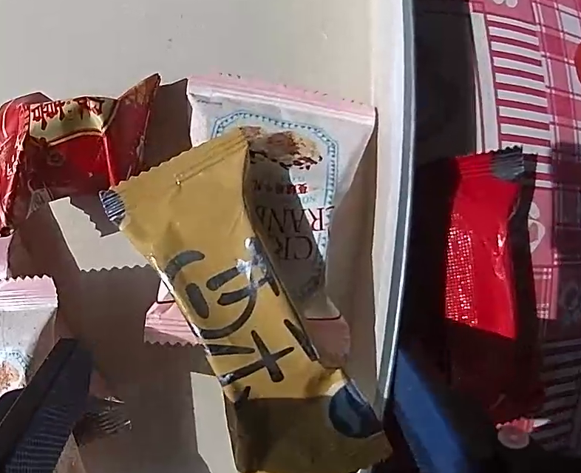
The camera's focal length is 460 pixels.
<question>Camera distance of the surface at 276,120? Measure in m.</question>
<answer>0.123 m</answer>
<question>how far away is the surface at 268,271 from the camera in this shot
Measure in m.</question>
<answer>0.103 m</answer>
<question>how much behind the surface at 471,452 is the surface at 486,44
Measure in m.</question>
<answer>0.075 m</answer>
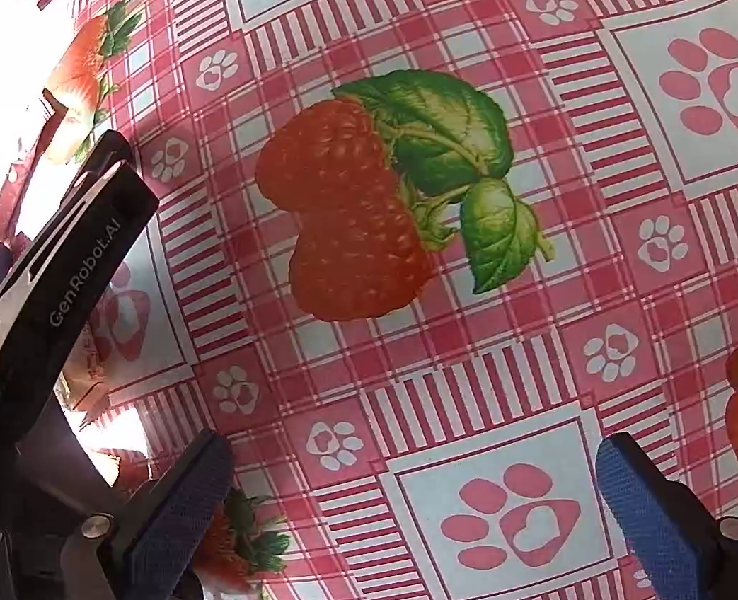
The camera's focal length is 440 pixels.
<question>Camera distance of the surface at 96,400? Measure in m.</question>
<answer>0.198 m</answer>
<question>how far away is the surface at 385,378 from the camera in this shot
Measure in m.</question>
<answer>0.169 m</answer>
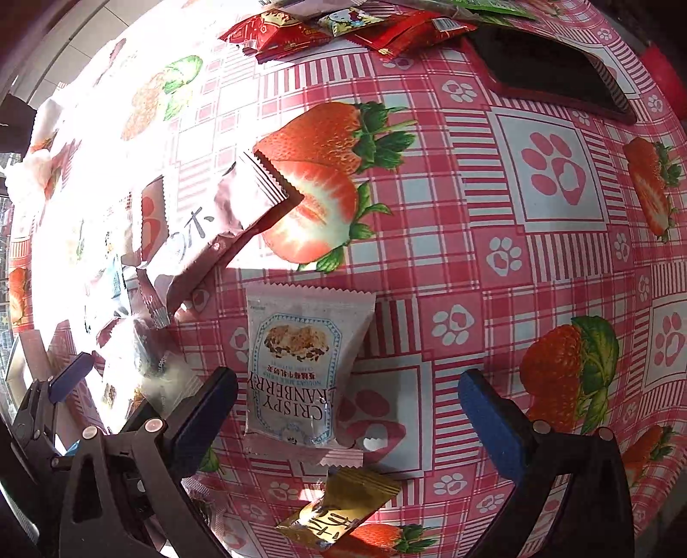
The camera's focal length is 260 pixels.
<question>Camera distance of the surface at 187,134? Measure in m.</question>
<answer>0.137 m</answer>
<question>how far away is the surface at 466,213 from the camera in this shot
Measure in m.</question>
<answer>0.123 m</answer>
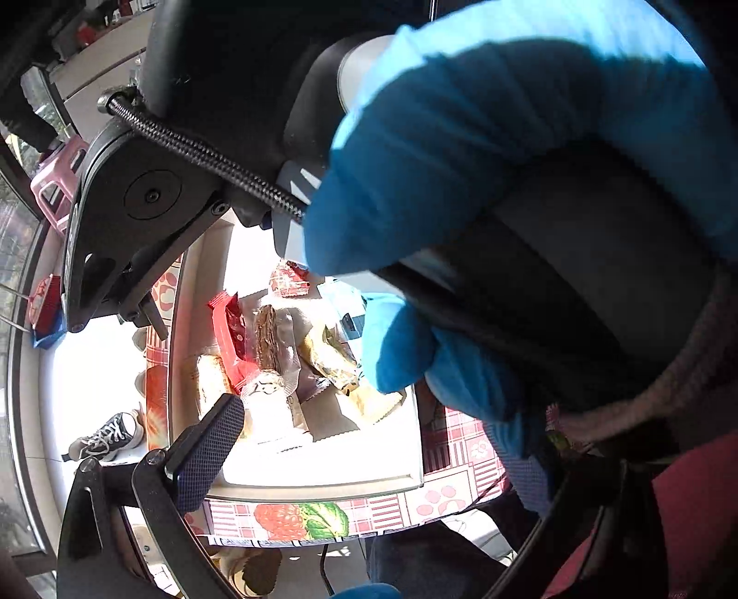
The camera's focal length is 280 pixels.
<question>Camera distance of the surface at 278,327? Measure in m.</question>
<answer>0.236 m</answer>
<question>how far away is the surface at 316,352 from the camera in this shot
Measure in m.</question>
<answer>0.233 m</answer>
